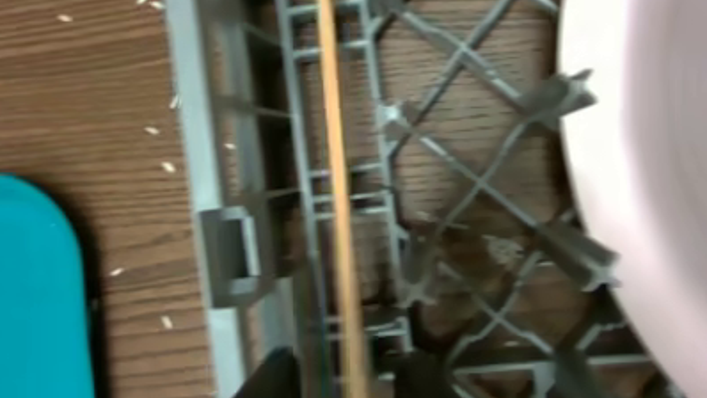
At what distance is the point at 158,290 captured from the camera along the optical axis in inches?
11.10

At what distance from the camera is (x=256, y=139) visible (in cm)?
20.2

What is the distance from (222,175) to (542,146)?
0.470 feet

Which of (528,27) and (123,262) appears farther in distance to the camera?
(123,262)

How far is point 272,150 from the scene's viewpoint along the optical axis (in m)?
0.240

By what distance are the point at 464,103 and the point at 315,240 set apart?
88mm

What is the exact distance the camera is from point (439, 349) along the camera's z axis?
0.844 ft

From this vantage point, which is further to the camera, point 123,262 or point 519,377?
point 123,262

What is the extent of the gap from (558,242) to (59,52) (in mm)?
249

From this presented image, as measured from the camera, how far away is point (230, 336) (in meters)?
0.170

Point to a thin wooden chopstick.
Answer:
(329, 119)

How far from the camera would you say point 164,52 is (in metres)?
0.272

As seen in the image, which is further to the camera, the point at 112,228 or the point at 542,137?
the point at 112,228

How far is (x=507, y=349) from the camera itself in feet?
0.822

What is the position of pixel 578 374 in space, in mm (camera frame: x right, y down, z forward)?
(82, 63, 214)

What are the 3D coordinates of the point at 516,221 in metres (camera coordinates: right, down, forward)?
(0.070, 0.009, 0.249)

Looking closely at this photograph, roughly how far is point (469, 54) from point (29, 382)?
271mm

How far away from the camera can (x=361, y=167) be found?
249mm
